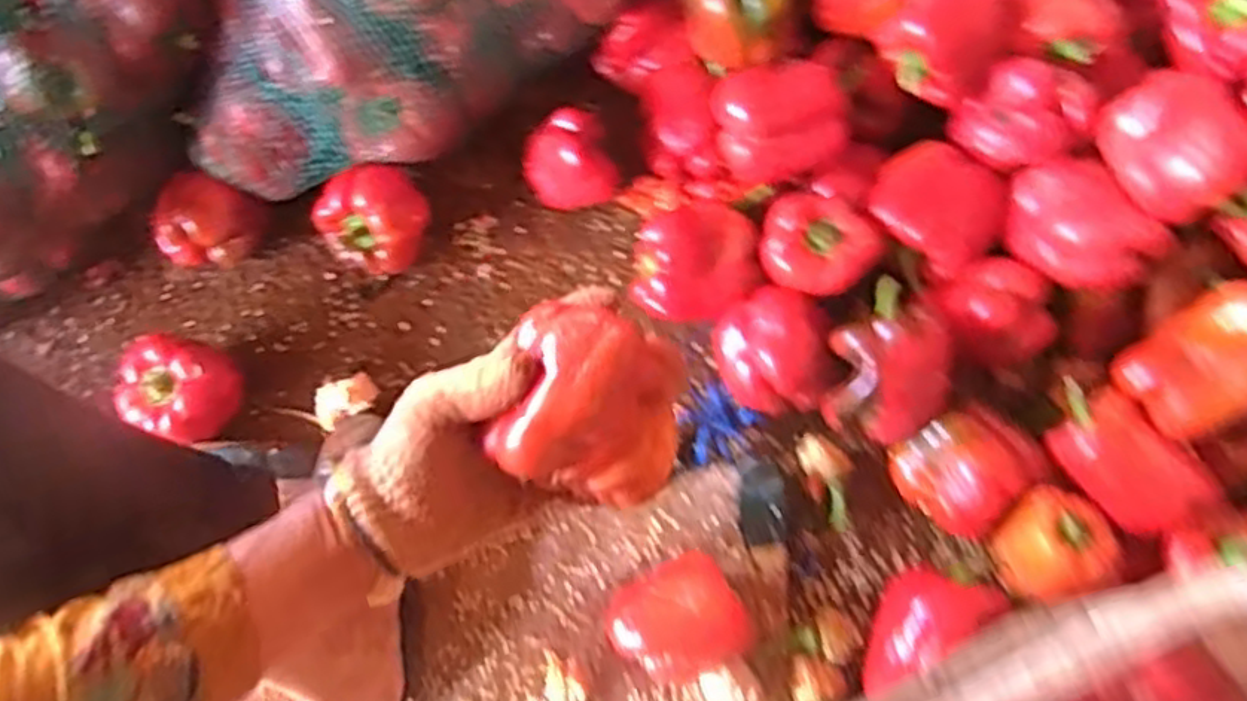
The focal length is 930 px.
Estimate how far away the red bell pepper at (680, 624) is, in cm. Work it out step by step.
Edges: (617, 653), (738, 593)
Physical size ≈ 10.2 cm
Size in the image = √((738 − 617)² + (653 − 593)²) = 135 px
Distance = focal length × physical size ÷ size in the image = 930 × 10.2 ÷ 135 = 70.3 cm
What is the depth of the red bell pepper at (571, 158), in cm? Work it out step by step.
Edges: (571, 105), (571, 212)
Physical size ≈ 9.6 cm
Size in the image = 212 − 105 = 107 px
Distance = focal length × physical size ÷ size in the image = 930 × 9.6 ÷ 107 = 83.4 cm
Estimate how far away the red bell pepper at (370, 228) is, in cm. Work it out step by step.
Edges: (310, 218), (431, 218)
Physical size ≈ 10.9 cm
Size in the image = 431 − 310 = 121 px
Distance = focal length × physical size ÷ size in the image = 930 × 10.9 ÷ 121 = 83.8 cm
